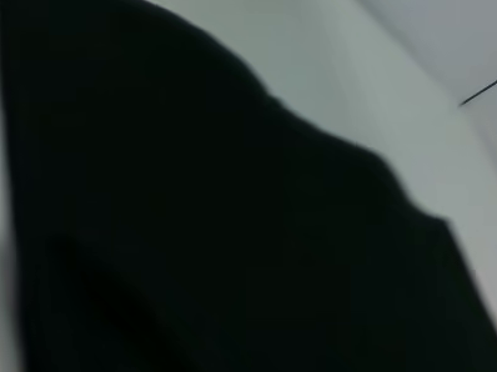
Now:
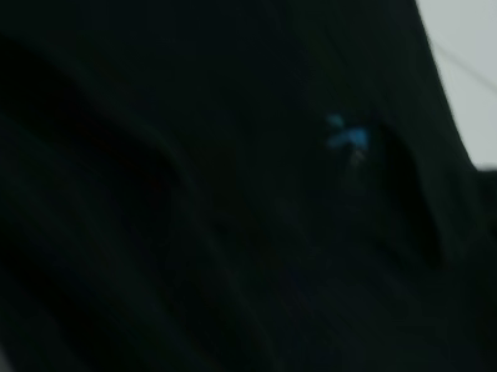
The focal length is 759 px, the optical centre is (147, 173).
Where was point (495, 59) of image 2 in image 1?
out of view
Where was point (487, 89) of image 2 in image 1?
out of view
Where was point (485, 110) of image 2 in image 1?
out of view
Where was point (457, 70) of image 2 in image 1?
out of view
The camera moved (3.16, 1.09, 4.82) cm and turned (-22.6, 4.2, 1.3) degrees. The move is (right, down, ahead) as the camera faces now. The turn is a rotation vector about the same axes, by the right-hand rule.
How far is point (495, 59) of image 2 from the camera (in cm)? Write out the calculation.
In image 1: out of view, so can't triangulate
Depth ≈ 76.7 cm
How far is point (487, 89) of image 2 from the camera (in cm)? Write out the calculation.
In image 1: out of view, so can't triangulate
Depth ≈ 70.7 cm
